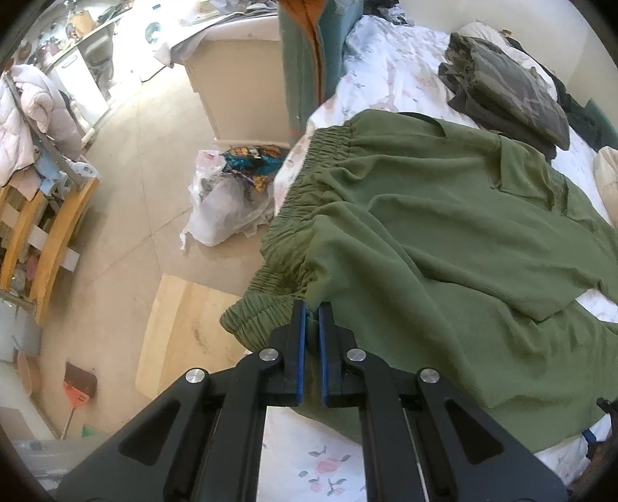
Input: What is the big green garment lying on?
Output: A white floral sheet
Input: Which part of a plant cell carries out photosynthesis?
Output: The chloroplast
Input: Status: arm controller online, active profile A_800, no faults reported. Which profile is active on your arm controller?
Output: A_800
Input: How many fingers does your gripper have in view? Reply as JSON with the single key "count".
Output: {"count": 2}
Input: What's the range from the camera to the floor at (146, 162)?
Output: ~92.8 cm.
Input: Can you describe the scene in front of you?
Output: A large green garment with a gathered, elastic-looking edge is spread over a white floral sheet, with a darker folded garment lying beyond it. To the left is a tan floor with a white plastic bag on it, and further off are a pale puffy jacket and a cluttered area. My gripper reaches in from the bottom of the view.
Input: Which one is more distant from the lens: the surface at (397, 284) or the surface at (239, 255)?
Output: The surface at (239, 255).
Input: Range to the spot at (443, 247)?
Output: ~21.9 cm.
